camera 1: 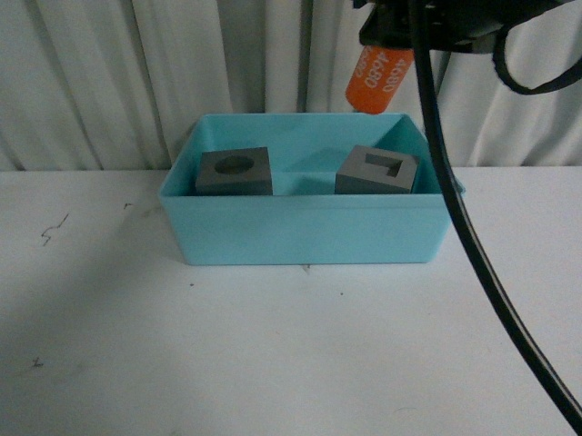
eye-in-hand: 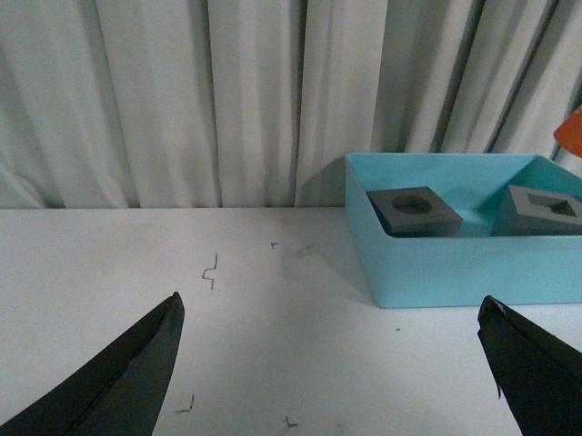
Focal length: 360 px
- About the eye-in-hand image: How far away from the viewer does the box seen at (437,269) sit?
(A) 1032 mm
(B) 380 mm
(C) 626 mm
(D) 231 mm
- B
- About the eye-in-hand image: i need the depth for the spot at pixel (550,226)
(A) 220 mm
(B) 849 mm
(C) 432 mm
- C
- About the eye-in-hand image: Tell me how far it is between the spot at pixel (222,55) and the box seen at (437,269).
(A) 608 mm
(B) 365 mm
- B
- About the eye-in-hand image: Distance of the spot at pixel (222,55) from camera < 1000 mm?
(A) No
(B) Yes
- B
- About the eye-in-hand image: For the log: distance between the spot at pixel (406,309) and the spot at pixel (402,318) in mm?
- 14 mm
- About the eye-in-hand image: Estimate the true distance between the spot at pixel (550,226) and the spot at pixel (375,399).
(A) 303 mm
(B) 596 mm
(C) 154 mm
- A
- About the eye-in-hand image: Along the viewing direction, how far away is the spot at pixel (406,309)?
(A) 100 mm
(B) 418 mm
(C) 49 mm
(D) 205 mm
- B
